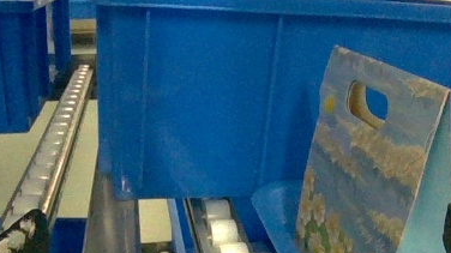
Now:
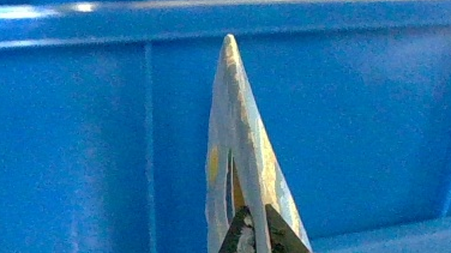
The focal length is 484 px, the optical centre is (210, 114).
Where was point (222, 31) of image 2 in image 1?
[329, 14]
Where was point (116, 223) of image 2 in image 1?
[242, 140]
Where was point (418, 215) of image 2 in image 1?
hidden
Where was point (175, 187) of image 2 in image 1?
[283, 118]
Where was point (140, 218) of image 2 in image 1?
[257, 139]
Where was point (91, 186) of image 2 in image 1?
[231, 110]
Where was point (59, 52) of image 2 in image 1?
[230, 16]
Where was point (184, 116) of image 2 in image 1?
[295, 68]
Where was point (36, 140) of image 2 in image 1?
[205, 73]
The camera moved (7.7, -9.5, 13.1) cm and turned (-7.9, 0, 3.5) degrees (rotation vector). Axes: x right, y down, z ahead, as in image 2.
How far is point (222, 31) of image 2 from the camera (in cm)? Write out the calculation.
In image 1: (329, 14)
Lens distortion: small
Without the rotation = (329, 14) rotated by (7.9, 0, -3.5) degrees = (325, -66)
Parallax in x = 325 − 222 = 103 px
Pixels from centre = 325 − 210 = 115 px
Depth = (focal length × move right − pixels from centre × move ahead) / parallax = (484 × 7.7 − 115 × 13.1) / 103 = (3726.8 − 1506.5) / 103 = 2220.3 / 103 = 21.6 cm
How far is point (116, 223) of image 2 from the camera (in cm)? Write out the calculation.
In image 1: (242, 140)
Lens distortion: small
Without the rotation = (242, 140) rotated by (7.9, 0, -3.5) degrees = (242, 71)
Parallax in y = 71 − 223 = -152 px
Pixels from centre = 71 − 114 = -43 px
Depth = (focal length × move down − pixels from centre × move ahead) / parallax = (484 × (-9.5) − (-43) × 13.1) / (-152) = (-4598 − (-563.3)) / (-152) = -4034.7 / (-152) = 26.5 cm
